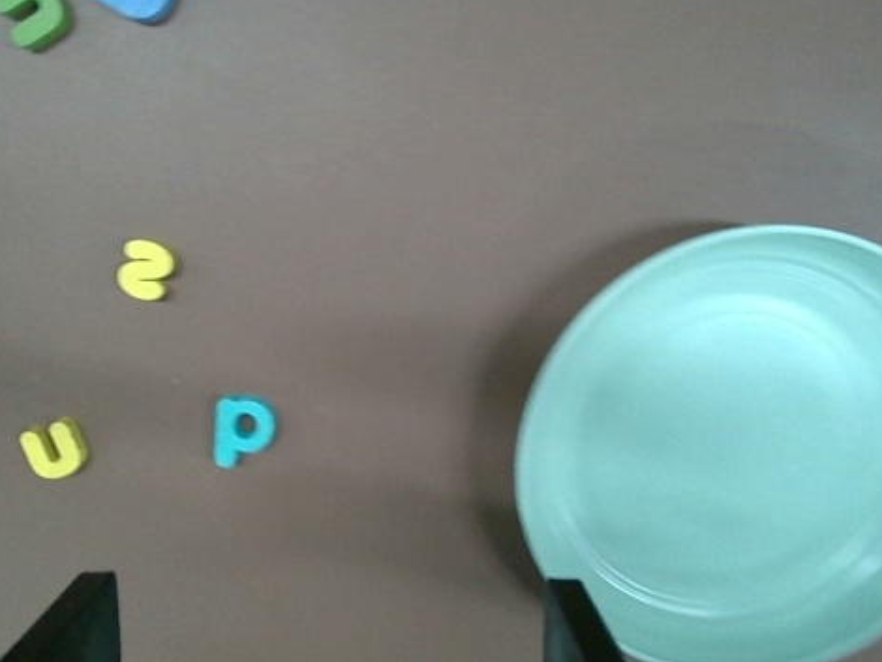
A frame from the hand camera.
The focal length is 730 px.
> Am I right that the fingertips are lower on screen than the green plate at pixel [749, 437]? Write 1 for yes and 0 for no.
1
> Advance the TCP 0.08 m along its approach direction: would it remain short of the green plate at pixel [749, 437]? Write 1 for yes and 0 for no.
1
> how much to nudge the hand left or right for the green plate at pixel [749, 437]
right: 0.173 m
